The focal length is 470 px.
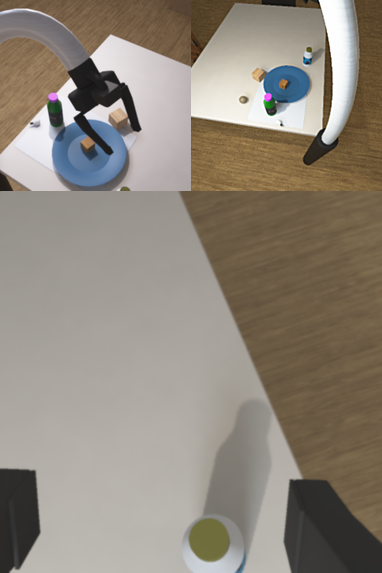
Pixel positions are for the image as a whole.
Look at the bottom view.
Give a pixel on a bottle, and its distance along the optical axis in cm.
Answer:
[214, 546], 34.5 cm

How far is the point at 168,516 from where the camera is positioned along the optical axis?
470 mm

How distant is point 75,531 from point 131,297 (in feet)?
0.961

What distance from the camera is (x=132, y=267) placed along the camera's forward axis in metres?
0.630

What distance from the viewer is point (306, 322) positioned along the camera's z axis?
1400mm

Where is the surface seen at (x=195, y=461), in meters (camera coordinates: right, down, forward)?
(0.005, 0.084, 0.493)

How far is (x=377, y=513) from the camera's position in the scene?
3.683 ft

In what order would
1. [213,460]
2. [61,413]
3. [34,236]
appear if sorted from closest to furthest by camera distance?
[213,460] < [61,413] < [34,236]

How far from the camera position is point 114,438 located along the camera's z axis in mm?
517

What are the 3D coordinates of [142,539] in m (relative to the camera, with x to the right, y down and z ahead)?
(-0.047, 0.155, 0.462)

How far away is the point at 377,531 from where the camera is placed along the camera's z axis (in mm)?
1103

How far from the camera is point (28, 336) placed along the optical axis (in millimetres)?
598

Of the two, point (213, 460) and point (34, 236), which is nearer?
point (213, 460)

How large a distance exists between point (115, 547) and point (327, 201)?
4.944ft

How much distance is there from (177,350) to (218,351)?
0.160ft

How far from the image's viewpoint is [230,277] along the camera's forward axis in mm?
1516

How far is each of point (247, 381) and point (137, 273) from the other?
0.713 ft
